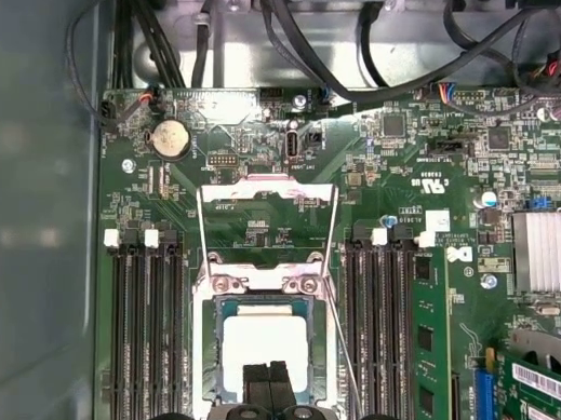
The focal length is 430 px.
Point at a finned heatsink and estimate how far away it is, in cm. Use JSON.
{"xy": [552, 251], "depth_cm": 22.0}
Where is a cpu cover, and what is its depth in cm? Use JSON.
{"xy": [266, 183], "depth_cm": 23.3}
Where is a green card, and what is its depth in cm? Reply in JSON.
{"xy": [546, 401], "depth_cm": 17.6}
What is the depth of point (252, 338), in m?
0.219
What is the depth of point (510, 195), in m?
0.232
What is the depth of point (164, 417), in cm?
10.8
